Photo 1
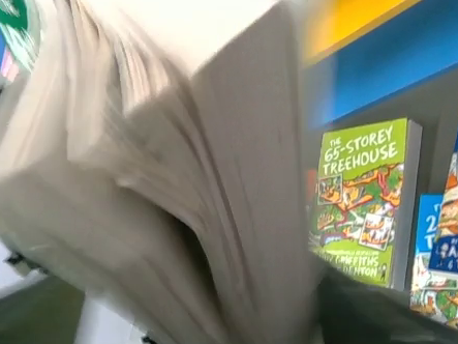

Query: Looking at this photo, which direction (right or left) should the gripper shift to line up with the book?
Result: right
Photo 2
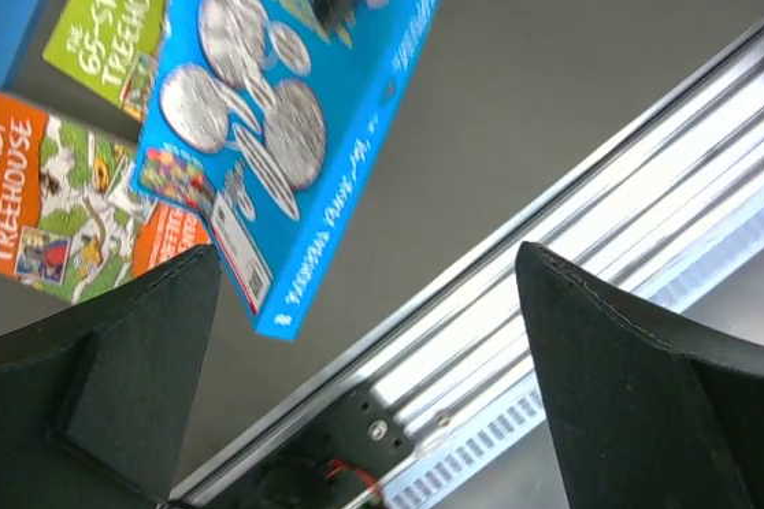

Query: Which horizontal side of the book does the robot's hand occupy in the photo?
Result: right
